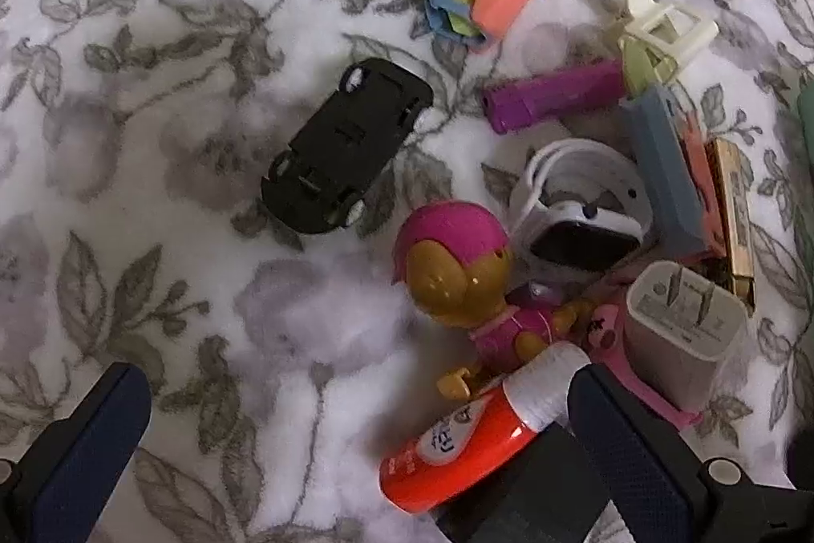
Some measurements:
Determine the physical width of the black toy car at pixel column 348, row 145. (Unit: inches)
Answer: Best guess: 1.4 in.
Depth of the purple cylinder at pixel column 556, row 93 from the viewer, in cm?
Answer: 19.6 cm from the camera.
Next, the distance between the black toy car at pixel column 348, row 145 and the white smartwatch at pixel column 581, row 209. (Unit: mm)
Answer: Just about 85 mm.
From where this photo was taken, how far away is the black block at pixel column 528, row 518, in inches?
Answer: 5.0 in.
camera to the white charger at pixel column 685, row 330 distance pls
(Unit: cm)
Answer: I'd say 12.8 cm.
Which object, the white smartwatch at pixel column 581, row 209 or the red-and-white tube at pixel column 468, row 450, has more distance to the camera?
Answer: It's the white smartwatch.
